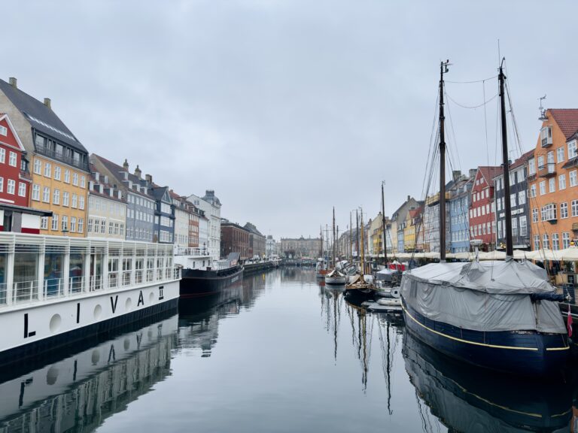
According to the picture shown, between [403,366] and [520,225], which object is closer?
[403,366]

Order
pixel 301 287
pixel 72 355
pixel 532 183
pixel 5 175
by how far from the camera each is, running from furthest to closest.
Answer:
1. pixel 301 287
2. pixel 532 183
3. pixel 5 175
4. pixel 72 355

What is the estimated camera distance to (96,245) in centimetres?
2592

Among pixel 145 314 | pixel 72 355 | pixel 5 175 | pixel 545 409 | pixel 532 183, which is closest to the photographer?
pixel 545 409

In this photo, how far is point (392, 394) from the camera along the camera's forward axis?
16.2 meters

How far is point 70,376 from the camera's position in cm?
1700

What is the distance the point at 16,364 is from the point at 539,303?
2210 centimetres

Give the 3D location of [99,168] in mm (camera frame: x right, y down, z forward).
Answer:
(-29464, -7439, 62719)

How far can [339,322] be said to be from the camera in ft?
109

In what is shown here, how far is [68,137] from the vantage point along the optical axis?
5194cm

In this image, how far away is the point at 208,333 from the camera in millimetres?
28297

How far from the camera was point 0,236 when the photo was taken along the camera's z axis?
17797 millimetres

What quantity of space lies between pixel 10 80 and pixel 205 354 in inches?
1748

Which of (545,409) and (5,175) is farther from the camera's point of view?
(5,175)

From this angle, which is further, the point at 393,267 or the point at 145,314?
the point at 393,267

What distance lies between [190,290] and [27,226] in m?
28.0

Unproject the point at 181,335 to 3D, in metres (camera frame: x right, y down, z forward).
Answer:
(-7.27, 8.03, 27.12)

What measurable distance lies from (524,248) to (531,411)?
40.3 metres

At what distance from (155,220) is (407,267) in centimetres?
4580

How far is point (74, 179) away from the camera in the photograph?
1999 inches

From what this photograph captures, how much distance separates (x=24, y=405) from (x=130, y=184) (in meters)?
56.2

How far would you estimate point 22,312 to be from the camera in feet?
59.1

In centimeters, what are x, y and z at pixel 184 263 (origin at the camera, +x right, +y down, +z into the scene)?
(-1360, 609, 5219)
